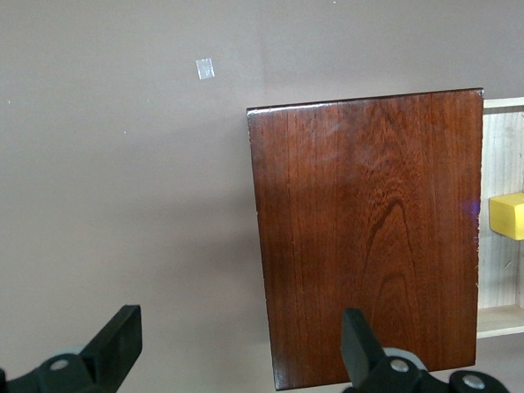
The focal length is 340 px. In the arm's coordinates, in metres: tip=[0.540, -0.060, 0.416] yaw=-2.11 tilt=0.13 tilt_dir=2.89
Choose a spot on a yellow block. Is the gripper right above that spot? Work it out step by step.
Yellow block: pixel (514, 213)
Going straight down, the gripper lands at: (248, 171)
Error right in the picture ≈ 0.349 m
Error up in the picture ≈ -0.038 m
Picture right, in the arm's axes = (cos(yaw), sin(yaw)) = (cos(-2.11), sin(-2.11)) = (-0.513, -0.858)
Picture up, in the arm's axes = (-sin(yaw), cos(yaw)) = (0.858, -0.513)
Move = error right × picture right + error up × picture up = 0.349 × (-0.513, -0.858) + (-0.038) × (0.858, -0.513) = (-0.212, -0.280) m
Goal = tip + move = (0.540, -0.060) + (-0.212, -0.280) = (0.328, -0.340) m
Distance to move = √((-0.212)² + (-0.280)²) = 0.351 m
Lined up (within 0.02 m)? 0.351 ≥ 0.02, so no
